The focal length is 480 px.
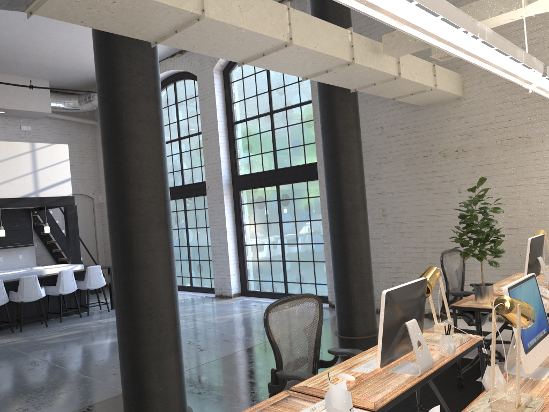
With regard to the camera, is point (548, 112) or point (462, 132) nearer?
point (548, 112)

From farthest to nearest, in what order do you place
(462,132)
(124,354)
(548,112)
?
(462,132) > (548,112) > (124,354)

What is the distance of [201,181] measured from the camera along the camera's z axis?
10.8m

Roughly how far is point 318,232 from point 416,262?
6.84 ft

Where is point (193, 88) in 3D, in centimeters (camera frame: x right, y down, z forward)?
(-184, -283, 1078)

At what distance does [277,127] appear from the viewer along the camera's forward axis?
910 centimetres

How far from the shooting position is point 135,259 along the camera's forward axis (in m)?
3.81

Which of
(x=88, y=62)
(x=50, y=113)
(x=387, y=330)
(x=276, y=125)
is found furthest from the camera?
(x=50, y=113)

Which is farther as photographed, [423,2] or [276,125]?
[276,125]

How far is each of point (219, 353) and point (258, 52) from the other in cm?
366

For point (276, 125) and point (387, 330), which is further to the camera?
point (276, 125)

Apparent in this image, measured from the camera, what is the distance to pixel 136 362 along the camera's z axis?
3.81 meters

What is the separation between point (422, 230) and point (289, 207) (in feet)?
9.36

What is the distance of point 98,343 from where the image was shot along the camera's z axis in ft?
22.7

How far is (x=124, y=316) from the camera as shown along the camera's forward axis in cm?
384

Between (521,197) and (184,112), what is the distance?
7.59m

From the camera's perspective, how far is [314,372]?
337cm

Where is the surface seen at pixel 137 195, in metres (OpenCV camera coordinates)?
(-1.10, -0.14, 3.82)

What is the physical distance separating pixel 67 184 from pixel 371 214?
650 centimetres

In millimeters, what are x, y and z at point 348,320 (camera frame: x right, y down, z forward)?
(946, 1374, 6100)

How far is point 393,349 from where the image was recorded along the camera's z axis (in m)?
2.55

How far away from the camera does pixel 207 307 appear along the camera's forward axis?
8979 millimetres

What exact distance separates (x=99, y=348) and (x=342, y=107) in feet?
15.2
